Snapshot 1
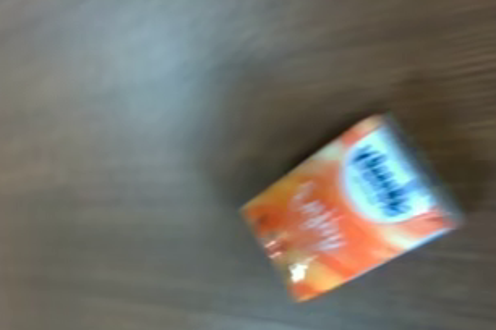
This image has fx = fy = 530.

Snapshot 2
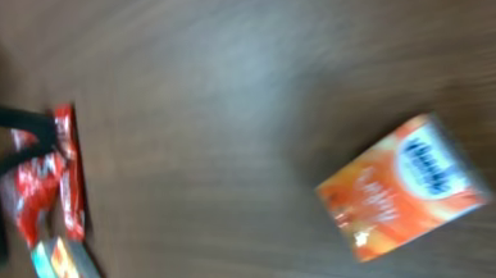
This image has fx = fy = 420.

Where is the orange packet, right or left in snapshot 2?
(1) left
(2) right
(2) right
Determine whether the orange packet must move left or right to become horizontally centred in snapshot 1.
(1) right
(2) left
(2) left
